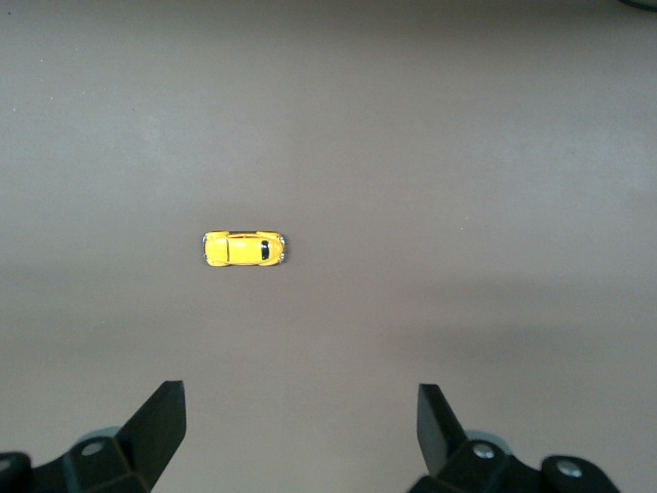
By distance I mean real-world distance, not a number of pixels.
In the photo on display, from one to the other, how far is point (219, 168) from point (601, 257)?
0.545m

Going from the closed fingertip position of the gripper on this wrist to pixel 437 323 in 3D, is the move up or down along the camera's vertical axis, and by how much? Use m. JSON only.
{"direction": "down", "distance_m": 0.047}

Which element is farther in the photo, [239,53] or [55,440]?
[55,440]

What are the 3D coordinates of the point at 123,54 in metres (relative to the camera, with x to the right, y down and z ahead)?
(-0.279, -0.260, 0.529)

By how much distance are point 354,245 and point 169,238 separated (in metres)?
0.260

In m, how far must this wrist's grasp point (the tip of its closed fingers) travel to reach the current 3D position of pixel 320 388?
0.441

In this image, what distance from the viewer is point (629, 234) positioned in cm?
54.7

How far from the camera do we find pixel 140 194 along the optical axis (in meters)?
0.551

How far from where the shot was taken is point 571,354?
567 mm

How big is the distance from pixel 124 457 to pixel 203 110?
506 mm

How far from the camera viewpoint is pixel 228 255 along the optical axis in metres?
0.523

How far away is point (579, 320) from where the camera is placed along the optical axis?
561 mm

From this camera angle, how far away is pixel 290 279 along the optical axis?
563mm

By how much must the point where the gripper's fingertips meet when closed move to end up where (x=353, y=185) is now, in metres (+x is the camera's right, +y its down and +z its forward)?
(0.042, -0.146, 0.382)

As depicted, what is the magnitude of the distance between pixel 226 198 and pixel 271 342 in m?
0.214

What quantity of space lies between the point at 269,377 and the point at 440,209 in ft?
1.127

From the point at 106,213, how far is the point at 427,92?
0.473 metres

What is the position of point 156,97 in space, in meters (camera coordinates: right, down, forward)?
(-0.237, -0.205, 0.535)

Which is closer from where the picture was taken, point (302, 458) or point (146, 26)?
point (146, 26)

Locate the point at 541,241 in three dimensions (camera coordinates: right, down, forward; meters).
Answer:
(0.293, -0.009, 0.550)

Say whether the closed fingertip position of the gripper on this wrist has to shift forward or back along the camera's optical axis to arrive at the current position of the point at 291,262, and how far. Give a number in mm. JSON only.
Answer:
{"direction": "forward", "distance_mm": 396}

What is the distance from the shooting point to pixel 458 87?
1.732ft

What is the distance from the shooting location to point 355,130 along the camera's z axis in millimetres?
537

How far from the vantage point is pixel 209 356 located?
57.7cm

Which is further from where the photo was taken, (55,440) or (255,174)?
(55,440)

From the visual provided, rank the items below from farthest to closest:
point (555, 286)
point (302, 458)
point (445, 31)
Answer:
point (302, 458)
point (555, 286)
point (445, 31)

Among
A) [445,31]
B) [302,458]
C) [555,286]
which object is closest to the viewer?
[445,31]
